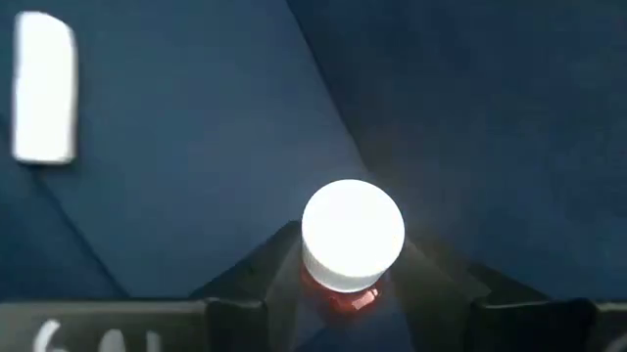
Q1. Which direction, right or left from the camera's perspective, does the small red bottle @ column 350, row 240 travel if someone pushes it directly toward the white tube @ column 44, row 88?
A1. left

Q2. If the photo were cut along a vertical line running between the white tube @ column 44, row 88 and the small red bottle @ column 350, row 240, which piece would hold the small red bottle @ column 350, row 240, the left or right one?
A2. right

